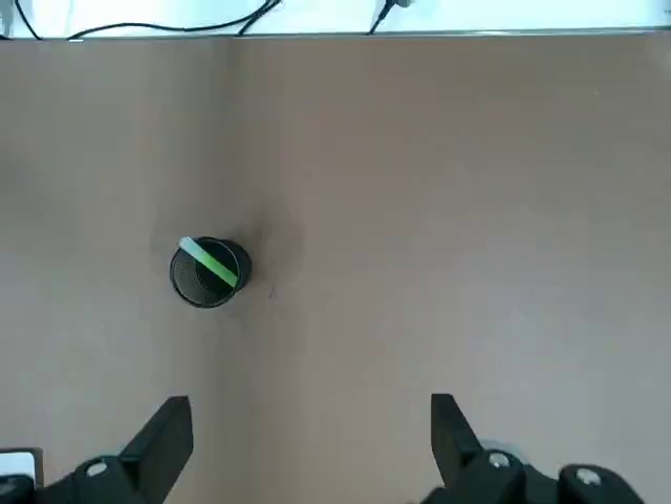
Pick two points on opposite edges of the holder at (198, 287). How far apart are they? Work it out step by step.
True span: about 10.6 cm
Edges: (170, 272), (250, 272)
Span in pixels = 250 - 170 = 80 px
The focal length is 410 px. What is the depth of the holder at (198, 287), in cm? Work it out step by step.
Distance = focal length * true span / span in pixels = 410 * 10.6 / 80 = 54.3 cm
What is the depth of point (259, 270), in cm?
60.8
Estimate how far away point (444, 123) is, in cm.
60.3
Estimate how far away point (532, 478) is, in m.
0.095
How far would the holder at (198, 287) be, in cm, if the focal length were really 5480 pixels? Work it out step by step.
Distance = focal length * true span / span in pixels = 5480 * 10.6 / 80 = 726.1 cm
